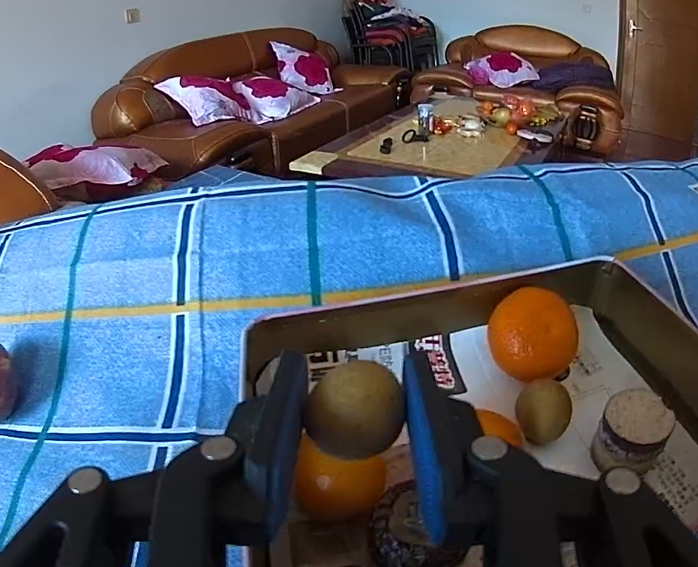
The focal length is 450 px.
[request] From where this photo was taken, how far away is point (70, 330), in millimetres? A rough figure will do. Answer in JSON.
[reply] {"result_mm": 235}
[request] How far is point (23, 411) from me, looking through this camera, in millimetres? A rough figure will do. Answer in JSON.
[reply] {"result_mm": 203}
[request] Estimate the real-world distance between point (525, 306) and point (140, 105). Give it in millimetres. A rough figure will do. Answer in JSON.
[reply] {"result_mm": 2288}
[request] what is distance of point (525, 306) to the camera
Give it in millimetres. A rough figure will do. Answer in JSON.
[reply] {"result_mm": 200}
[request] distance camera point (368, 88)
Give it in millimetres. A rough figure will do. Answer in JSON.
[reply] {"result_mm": 2883}
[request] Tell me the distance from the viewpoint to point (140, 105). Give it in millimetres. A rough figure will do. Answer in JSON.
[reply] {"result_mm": 1960}
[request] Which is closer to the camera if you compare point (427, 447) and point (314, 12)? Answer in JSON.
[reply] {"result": "point (427, 447)"}
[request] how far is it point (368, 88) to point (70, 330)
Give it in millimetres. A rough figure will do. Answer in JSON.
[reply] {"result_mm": 3002}
